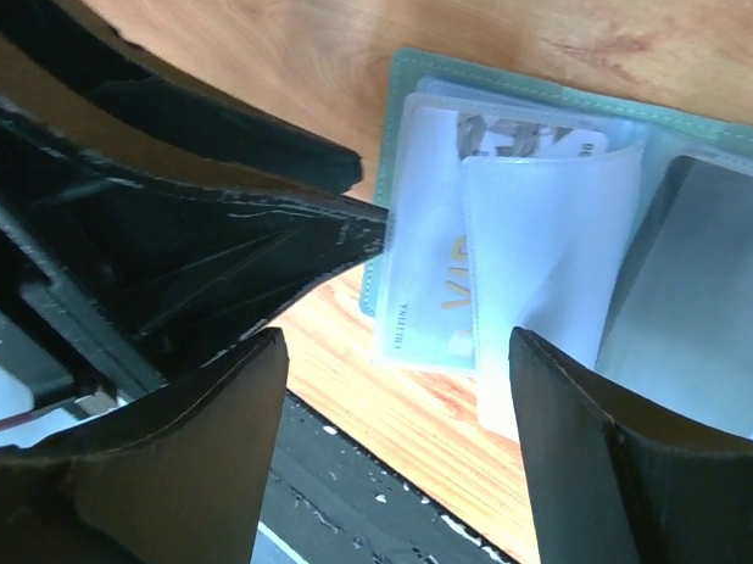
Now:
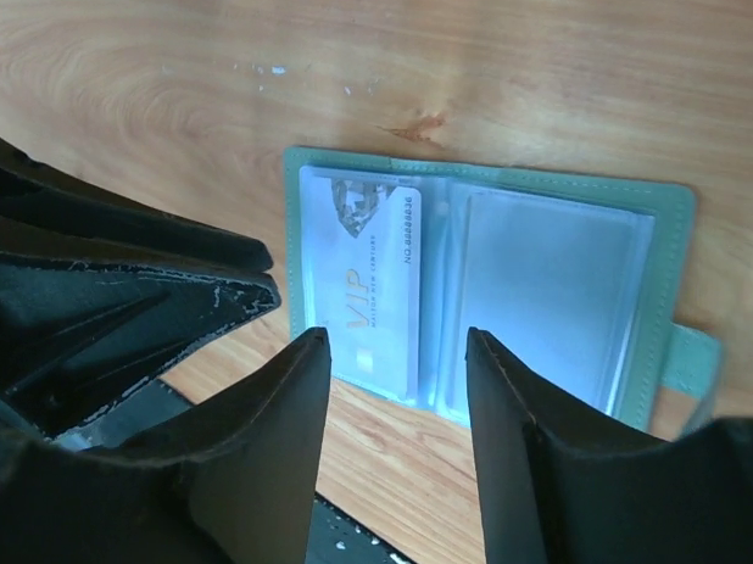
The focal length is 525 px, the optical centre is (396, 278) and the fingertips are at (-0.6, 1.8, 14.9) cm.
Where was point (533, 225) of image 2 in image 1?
out of view
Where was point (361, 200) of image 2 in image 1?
[508, 145]
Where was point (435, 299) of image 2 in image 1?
[581, 284]
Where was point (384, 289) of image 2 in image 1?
[496, 266]
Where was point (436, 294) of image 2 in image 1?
[584, 279]
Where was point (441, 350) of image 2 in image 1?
[575, 339]
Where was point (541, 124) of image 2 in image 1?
out of view
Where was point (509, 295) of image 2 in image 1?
[687, 292]
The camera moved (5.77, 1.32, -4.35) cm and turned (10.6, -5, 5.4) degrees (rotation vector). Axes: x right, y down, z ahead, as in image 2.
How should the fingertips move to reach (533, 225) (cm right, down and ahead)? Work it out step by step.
Same point in image 1: out of view, so can't triangulate
Depth by eye ≈ 16.9 cm
Right of the camera = (x − centre x) × depth ÷ focal length = (533 − 396) × 16.9 ÷ 525 = 4.4 cm
Down from the camera = (y − centre y) × depth ÷ focal length = (225 − 278) × 16.9 ÷ 525 = -1.7 cm
From the fingertips = (right, down, depth) − fingertips = (4.4, -1.7, 16.9) − (-0.6, 1.8, 14.9) = (5.0, -3.5, 2.0) cm
Is that point where the fingertips would close? no
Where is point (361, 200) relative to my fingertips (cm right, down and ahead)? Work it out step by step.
Same point in image 1: (508, 145)
Lens distortion: small
Corrected for the turn = (508, 145) rotated by (-10.6, 5, -5.4) degrees = (544, 231)
Parallax in x = 544 − 361 = 183 px
Pixels from centre = 544 − 396 = 148 px
Depth = (focal length × move right − pixels from centre × move ahead) ÷ parallax = (525 × 5.77 − 148 × (-4.35)) ÷ 183 = (3029.25 − (-643.8)) ÷ 183 = 3673.05 ÷ 183 = 20.1 cm
Right of the camera = (x − centre x) × depth ÷ focal length = (361 − 396) × 20.1 ÷ 525 = -1.3 cm
Down from the camera = (y − centre y) × depth ÷ focal length = (200 − 278) × 20.1 ÷ 525 = -3.0 cm
From the fingertips = (right, down, depth) − fingertips = (-1.3, -3.0, 20.1) − (-0.6, 1.8, 14.9) = (-0.7, -4.8, 5.2) cm
Is that point where the fingertips would close? no
